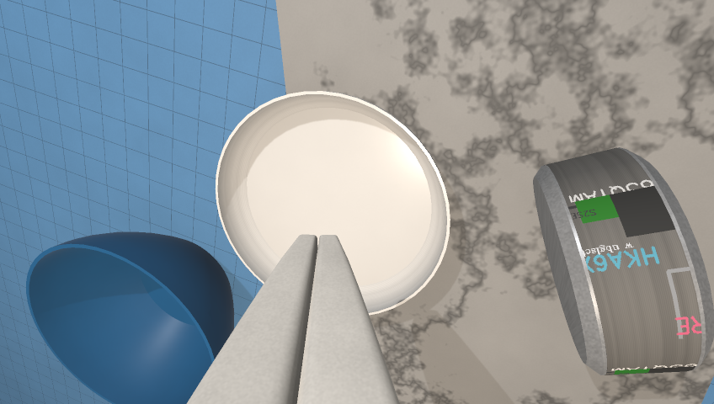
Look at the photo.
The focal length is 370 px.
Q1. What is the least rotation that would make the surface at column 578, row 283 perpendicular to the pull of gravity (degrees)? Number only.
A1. 49

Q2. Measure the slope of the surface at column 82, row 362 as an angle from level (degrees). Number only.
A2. 81

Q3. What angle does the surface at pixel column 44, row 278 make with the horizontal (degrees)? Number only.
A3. 81

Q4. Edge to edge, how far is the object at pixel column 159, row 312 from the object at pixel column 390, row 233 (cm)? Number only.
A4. 2.2

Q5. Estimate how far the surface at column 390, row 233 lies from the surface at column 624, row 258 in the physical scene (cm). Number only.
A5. 11.8

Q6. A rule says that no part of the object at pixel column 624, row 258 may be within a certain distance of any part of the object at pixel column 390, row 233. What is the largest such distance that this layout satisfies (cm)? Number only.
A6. 3.8

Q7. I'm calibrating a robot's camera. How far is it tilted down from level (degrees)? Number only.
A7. 62

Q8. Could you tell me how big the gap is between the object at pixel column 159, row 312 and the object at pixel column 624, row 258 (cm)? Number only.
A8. 17.9

